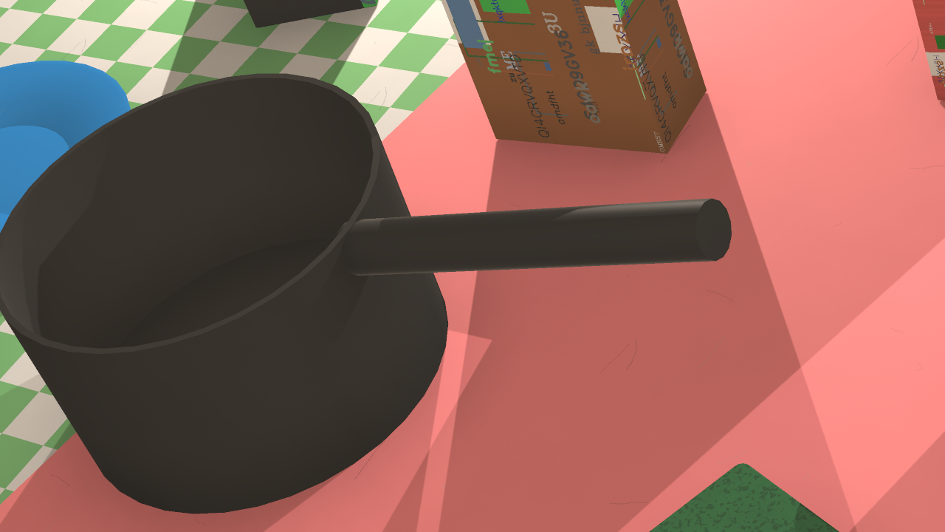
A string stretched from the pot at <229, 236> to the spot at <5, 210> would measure 153 mm.
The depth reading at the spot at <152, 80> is 1307 mm.
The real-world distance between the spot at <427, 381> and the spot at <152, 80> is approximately 319 mm.
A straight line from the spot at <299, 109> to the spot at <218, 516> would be 181 mm long.
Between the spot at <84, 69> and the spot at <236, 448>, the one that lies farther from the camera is the spot at <84, 69>.
